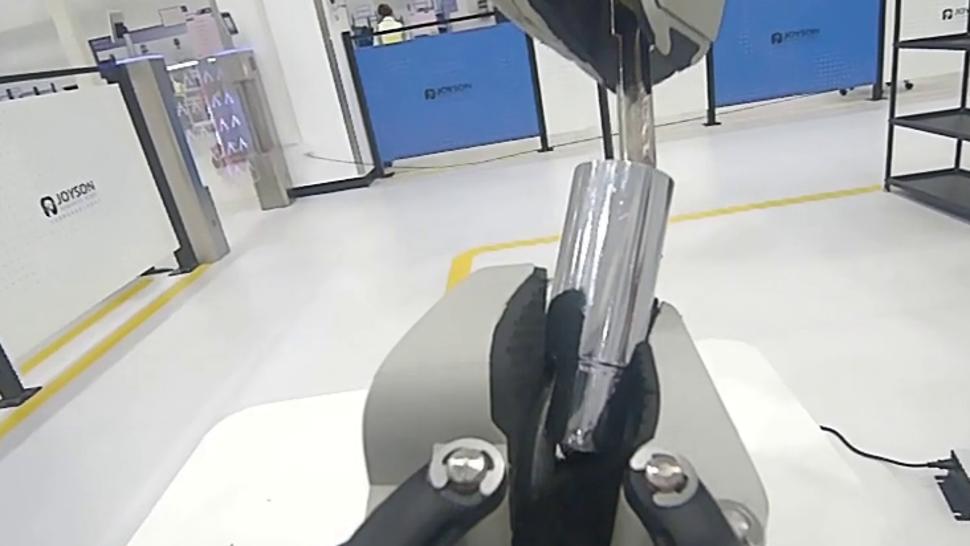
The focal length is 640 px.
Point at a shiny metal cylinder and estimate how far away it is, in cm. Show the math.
Pixel: (622, 202)
Opposite edges: (578, 453), (625, 161)
Apparent span = √((625 − 578)² + (453 − 161)²) = 296 px
Real span ≈ 5.2 cm
Depth = focal length × real span / apparent span = 640 × 5.2 / 296 = 11.2 cm
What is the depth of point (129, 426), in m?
2.08
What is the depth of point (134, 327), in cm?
295.4
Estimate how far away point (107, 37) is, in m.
4.71
